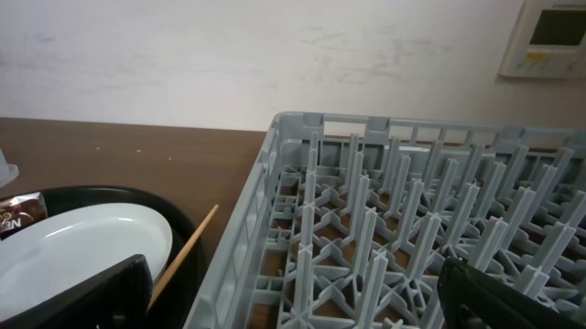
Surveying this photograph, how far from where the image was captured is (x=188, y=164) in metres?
0.500

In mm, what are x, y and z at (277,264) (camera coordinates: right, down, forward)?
(-13, 105, 310)

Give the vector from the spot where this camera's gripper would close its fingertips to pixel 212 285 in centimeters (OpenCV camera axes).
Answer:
(-4.5, 3.7, 7.9)

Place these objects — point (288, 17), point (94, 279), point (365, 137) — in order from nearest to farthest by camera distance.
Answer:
point (94, 279), point (365, 137), point (288, 17)

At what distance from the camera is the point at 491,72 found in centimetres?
53.8

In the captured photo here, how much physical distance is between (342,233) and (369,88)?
330mm

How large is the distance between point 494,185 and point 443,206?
64 mm

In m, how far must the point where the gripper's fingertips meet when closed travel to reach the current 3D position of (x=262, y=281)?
0.197

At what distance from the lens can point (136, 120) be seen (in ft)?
2.104

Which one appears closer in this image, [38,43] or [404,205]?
[404,205]

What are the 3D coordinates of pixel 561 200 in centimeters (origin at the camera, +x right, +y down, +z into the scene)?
(37.1, 5.0, 40.3)

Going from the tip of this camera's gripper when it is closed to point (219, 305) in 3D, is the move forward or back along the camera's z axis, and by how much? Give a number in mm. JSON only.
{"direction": "forward", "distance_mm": 87}

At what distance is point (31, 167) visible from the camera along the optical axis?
1.570ft

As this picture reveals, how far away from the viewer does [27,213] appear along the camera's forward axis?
1.134 ft

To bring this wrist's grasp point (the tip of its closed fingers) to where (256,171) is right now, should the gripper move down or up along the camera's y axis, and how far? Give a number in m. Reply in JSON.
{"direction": "up", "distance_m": 0.028}

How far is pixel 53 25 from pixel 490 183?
0.776 metres

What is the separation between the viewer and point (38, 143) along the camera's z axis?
559 millimetres

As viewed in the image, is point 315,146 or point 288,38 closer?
point 315,146

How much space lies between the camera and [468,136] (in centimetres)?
42.6

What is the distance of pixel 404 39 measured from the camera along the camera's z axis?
1.725 feet

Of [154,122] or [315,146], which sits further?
[154,122]

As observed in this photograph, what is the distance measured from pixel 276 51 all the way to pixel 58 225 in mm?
426

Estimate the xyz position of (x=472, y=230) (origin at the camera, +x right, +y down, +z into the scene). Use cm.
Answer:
(21.4, 7.9, 34.8)

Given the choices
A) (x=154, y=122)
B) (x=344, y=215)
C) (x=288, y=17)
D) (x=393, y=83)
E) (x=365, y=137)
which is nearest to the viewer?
(x=344, y=215)

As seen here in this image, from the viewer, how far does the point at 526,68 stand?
0.524 metres

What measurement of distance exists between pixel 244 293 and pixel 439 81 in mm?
517

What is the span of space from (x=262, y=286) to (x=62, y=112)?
2.116 ft
